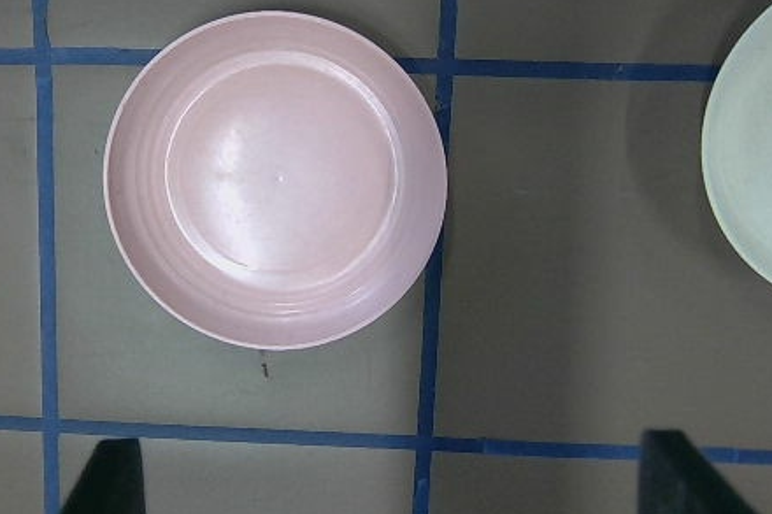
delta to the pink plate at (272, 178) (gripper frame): Left 45 millimeters; up 9 millimeters; forward 341 millimeters
